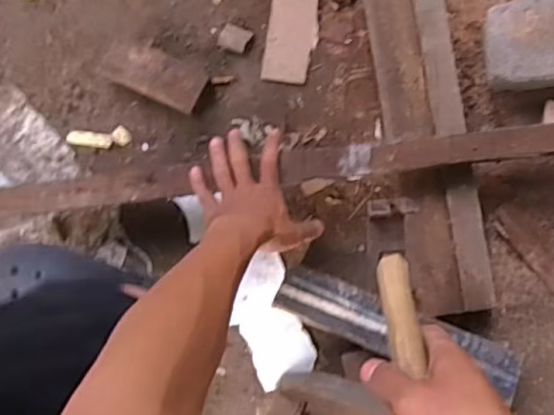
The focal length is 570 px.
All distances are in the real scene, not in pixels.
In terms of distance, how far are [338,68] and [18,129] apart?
0.429m

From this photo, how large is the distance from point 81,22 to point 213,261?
49.8 centimetres

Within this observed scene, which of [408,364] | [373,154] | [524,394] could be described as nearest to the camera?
[408,364]

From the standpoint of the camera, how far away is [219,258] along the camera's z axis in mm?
473

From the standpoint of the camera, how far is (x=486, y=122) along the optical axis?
70.3 cm

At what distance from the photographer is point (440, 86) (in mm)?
669

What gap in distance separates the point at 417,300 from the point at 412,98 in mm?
249

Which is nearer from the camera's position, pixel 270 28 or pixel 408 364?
pixel 408 364

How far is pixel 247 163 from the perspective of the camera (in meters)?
0.668

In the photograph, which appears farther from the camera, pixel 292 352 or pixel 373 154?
pixel 292 352

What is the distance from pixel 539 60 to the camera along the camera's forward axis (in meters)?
0.617

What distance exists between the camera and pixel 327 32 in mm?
739

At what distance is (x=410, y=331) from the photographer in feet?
1.394

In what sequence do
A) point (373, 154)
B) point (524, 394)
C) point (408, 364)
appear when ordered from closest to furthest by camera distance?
point (408, 364) < point (373, 154) < point (524, 394)

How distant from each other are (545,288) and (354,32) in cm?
41.8

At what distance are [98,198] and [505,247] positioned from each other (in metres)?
0.496

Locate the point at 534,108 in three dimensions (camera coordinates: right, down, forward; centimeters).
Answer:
(33.4, -12.7, 68.5)

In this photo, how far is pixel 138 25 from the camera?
0.786 m

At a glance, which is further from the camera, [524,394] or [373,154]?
[524,394]

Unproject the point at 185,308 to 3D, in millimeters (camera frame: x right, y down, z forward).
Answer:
(-54, 61, 395)

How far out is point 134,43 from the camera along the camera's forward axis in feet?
2.531

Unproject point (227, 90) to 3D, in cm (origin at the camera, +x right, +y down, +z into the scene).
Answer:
(-6.2, -15.9, 77.6)

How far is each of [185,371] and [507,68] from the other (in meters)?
0.492
